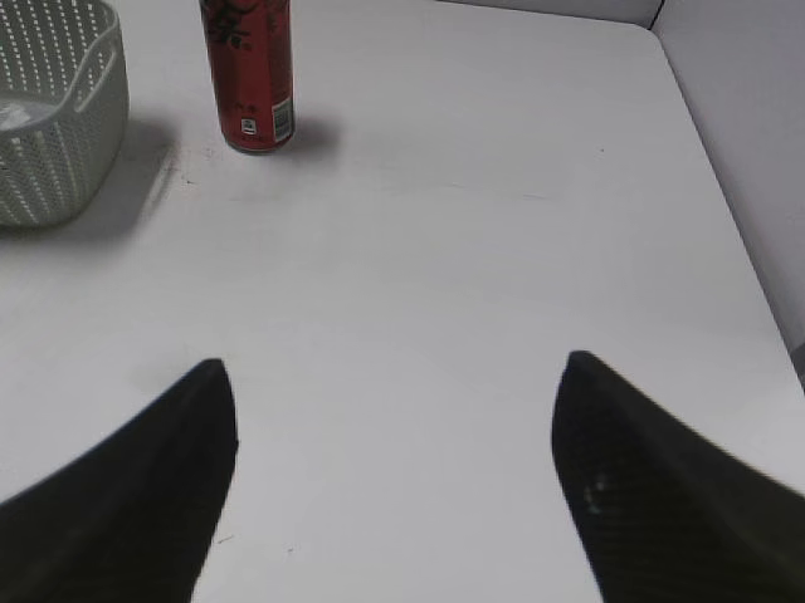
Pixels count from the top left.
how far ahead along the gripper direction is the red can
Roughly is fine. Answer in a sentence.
Only counting the approach direction, the red can is forward of the fingertip plane by 316 mm.
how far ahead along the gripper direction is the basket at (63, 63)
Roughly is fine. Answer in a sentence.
Only counting the approach direction, the basket is forward of the fingertip plane by 372 mm.
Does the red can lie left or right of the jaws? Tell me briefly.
The red can lies to the gripper's left.
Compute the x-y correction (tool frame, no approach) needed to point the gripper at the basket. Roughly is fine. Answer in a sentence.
Aligning the claw with the basket in the end effector's frame takes 231 mm left and 30 mm up.
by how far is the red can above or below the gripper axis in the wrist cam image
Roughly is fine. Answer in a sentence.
Viewed through the wrist-mounted camera, the red can is displaced vertically from the gripper's boresight by 54 mm up.
